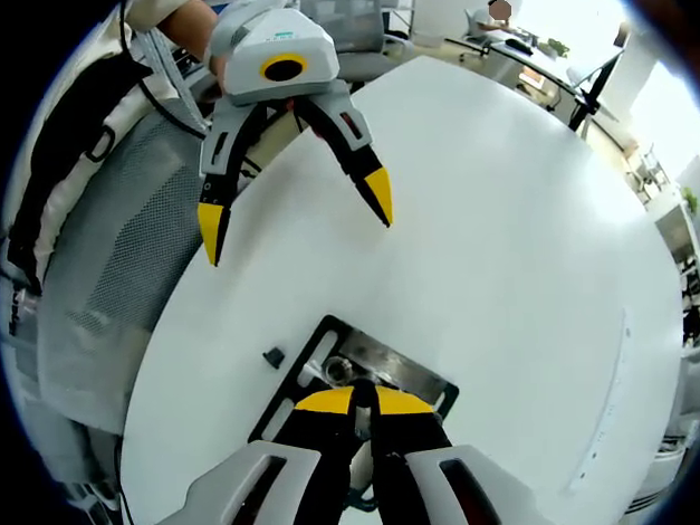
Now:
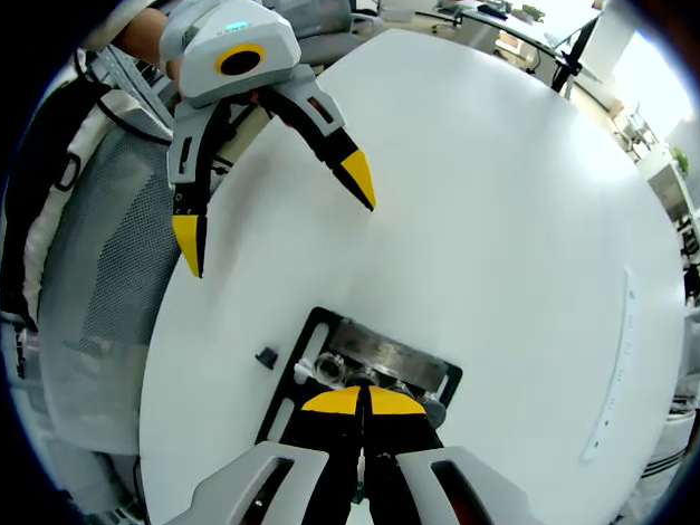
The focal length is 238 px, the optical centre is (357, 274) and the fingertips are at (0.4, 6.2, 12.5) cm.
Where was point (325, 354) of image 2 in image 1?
[334, 357]
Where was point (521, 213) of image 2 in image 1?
[528, 245]
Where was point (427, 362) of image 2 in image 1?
[428, 376]
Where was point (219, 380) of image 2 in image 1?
[221, 373]
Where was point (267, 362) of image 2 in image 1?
[274, 361]
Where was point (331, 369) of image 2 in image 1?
[336, 373]
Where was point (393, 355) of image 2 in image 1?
[398, 366]
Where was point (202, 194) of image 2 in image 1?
[230, 189]
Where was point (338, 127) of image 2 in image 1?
[366, 144]
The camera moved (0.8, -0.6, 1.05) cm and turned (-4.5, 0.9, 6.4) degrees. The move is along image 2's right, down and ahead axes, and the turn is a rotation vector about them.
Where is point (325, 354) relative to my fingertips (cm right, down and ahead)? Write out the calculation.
Match in image 1: (334, 357)
Lens distortion: small
Corrected for the turn = (334, 357) rotated by (4.5, -0.9, -6.4) degrees = (339, 339)
Shift in y = 339 - 354 = -15 px
Pixels from centre = 339 - 274 = 65 px
Depth = (focal length * move down - pixels from centre * move ahead) / shift = (238 * (-0.6) - 65 * 1.05) / (-15) = (-142.8 - 68.25) / (-15) = -211.05 / (-15) = 14.1 cm
Right of the camera ≈ -2.0 cm
Down from the camera ≈ 5.0 cm
From the fingertips = (right, down, depth) - fingertips = (-2.0, 5.0, 14.1) - (0.4, 6.2, 12.5) = (-2.4, -1.2, 1.6) cm
Is that point where the fingertips would close? no
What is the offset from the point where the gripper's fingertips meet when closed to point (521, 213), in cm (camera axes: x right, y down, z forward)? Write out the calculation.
Match in image 1: (528, 245)
Lens distortion: too large to triangulate
Estimated depth ≈ 21.1 cm
Right of the camera ≈ 18.3 cm
Down from the camera ≈ -6.7 cm
From the fingertips = (right, down, depth) - fingertips = (18.3, -6.7, 21.1) - (0.4, 6.2, 12.5) = (17.9, -12.9, 8.6) cm
Is that point where the fingertips would close? no
